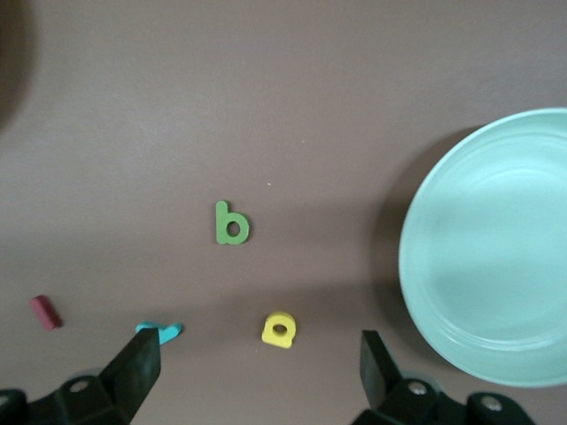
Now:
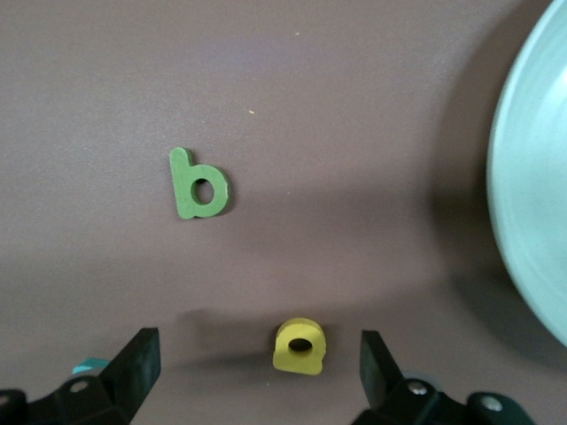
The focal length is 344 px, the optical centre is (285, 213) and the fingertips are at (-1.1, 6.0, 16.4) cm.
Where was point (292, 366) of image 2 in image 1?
[273, 341]
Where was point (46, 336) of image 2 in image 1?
[119, 304]
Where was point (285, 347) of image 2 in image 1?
[270, 329]
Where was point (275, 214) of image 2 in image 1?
[275, 247]
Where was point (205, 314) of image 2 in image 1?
[222, 302]
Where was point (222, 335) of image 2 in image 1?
[231, 316]
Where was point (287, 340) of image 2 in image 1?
[272, 324]
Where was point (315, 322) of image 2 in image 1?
[291, 315]
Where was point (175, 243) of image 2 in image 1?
[211, 257]
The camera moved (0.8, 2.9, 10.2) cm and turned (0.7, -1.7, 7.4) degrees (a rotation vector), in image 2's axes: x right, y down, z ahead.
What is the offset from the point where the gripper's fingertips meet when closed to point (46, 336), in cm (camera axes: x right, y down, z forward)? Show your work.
Same point in image 1: (119, 304)
Lens distortion: small
Without the rotation = (119, 304) rotated by (-0.7, 1.7, -7.4) degrees = (144, 327)
Disparity in x = 144 − 46 = 98 px
Pixels from centre = 144 − 285 = -141 px
Depth = (focal length × move right − pixels from centre × move ahead) / disparity = (344 × 0.8 − (-141) × 10.2) / 98 = (275.2 − (-1438.2)) / 98 = 1713.4 / 98 = 17.5 cm
Right of the camera ≈ -12.3 cm
Down from the camera ≈ 6.4 cm
From the fingertips = (right, down, depth) − fingertips = (-12.3, 6.4, 17.5) − (-1.1, 6.0, 16.4) = (-11.2, 0.4, 1.1) cm
Between the fingers? no
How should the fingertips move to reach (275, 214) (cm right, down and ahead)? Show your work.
Same point in image 1: (275, 247)
Lens distortion: small
Without the rotation = (275, 247) rotated by (-0.7, 1.7, -7.4) degrees = (290, 252)
Disparity in y = 252 − 214 = 38 px
Pixels from centre = 252 − 213 = 39 px
Depth = (focal length × move down − pixels from centre × move ahead) / disparity = (344 × 2.9 − 39 × 10.2) / 38 = (997.6 − 397.8) / 38 = 599.8 / 38 = 15.8 cm
Right of the camera = (x − centre x) × depth / focal length = (275 − 285) × 15.8 / 344 = -0.5 cm
Down from the camera = (y − centre y) × depth / focal length = (214 − 213) × 15.8 / 344 = 0.0 cm
From the fingertips = (right, down, depth) − fingertips = (-0.5, 0.0, 15.8) − (-1.1, 6.0, 16.4) = (0.6, -6.0, -0.6) cm
Between the fingers? no
